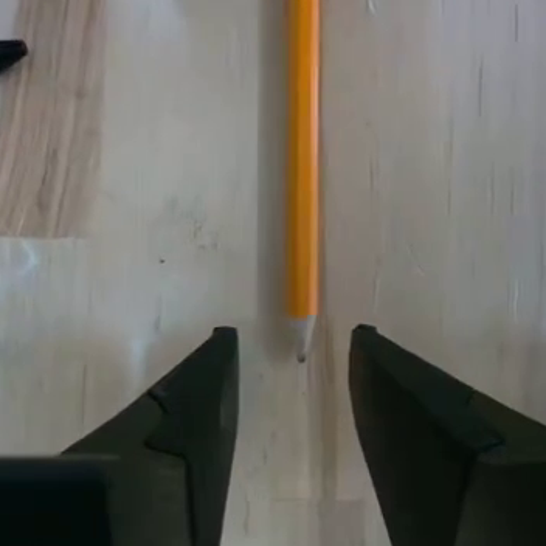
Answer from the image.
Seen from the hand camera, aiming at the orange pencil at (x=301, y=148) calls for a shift up.
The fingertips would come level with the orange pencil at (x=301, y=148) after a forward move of 3.7 cm.
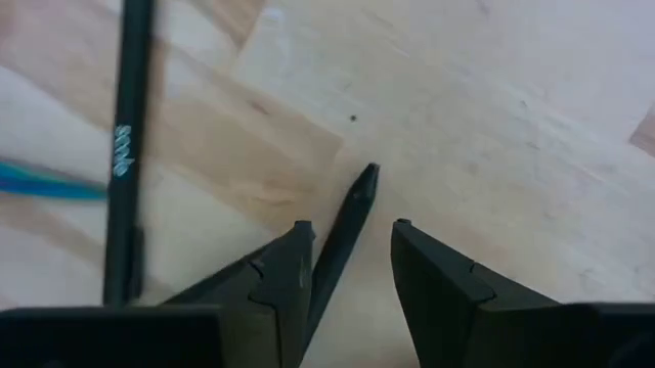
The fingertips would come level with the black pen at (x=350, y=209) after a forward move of 1.1 cm.
